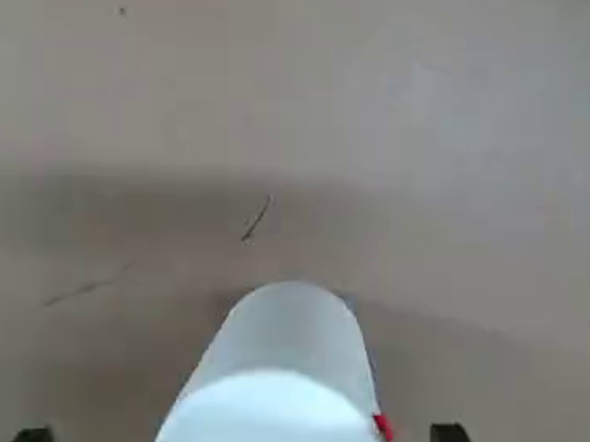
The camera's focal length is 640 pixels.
- Length of the straight line joining the surface at (253,122) and the surface at (17,354)?
- Estimated: 13.7 cm.
- Estimate the true distance between the surface at (408,370) and the surface at (48,59).
- 18.9 cm or so.
- Depth reading at the surface at (17,354)?
- That's 26.1 cm.
- Say the depth of the surface at (48,59).
- Roughly 24.9 cm.
- Could you estimate how far the surface at (408,370) is from the camera?
- The surface at (408,370) sits about 25.5 cm away.
- What is the distance between the camera and the surface at (253,122)?
- Maybe 24.8 cm.
